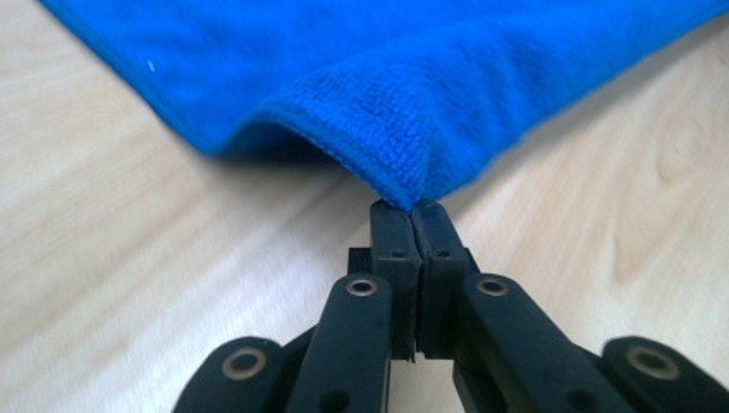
From the lens, the surface at <109, 353> is about 10.8 centimetres away.
From the lens, the surface at <630, 105> is about 17.6 centimetres away.
The distance from the surface at <169, 331> to the surface at <630, 105> is 21.5 centimetres.
Judging by eye, the surface at <136, 310> is 11.4 centimetres from the camera.
